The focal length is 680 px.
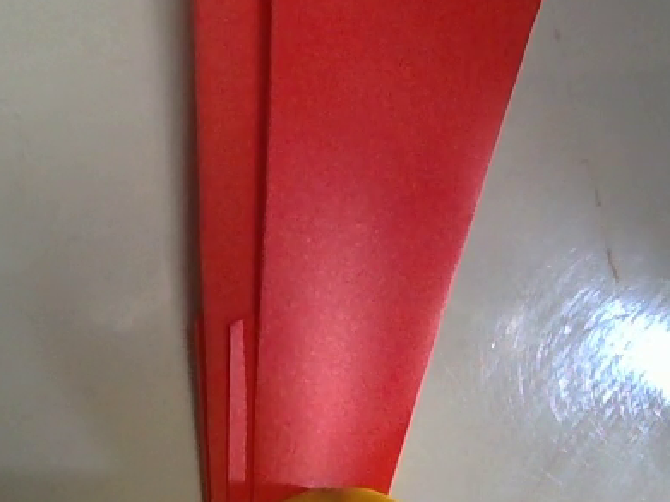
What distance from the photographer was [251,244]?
7.4 cm

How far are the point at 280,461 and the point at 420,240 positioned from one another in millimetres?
35

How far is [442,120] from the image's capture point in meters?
0.091

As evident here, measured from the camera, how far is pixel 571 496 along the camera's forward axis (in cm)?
14.9

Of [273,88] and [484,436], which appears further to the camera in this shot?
[484,436]

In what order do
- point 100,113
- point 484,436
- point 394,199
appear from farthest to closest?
point 484,436 → point 394,199 → point 100,113

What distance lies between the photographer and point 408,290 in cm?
9.4

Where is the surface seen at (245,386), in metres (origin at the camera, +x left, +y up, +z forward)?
(0.010, -0.016, 0.078)

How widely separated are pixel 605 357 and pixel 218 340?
0.102 m

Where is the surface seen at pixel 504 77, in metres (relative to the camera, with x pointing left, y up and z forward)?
(-0.025, 0.025, 0.099)

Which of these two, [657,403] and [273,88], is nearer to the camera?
[273,88]

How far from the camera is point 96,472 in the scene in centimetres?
6.8

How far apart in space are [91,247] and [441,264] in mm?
52

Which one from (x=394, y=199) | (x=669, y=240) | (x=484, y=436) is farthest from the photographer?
(x=669, y=240)

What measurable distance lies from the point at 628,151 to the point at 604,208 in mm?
12

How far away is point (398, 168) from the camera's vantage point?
8.8cm

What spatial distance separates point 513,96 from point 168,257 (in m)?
0.061

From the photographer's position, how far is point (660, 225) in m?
0.151

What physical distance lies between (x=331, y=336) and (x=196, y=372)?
0.75 inches

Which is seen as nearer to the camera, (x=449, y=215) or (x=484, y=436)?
(x=449, y=215)

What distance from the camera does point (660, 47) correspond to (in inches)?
5.24

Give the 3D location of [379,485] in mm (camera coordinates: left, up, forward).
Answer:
(-7, -35, 98)

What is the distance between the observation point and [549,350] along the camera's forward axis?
0.128m
